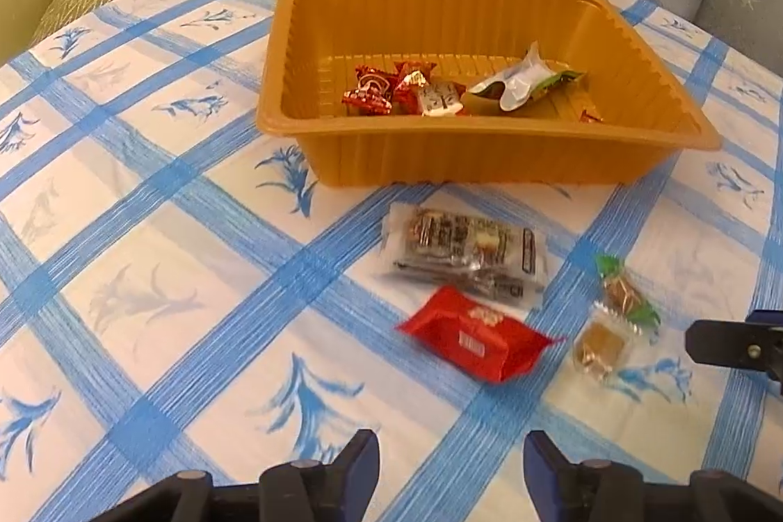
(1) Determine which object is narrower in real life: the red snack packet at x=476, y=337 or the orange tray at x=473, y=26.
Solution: red snack packet
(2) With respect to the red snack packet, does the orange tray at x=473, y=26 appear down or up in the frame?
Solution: up
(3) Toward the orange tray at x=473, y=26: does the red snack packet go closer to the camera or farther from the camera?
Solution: farther
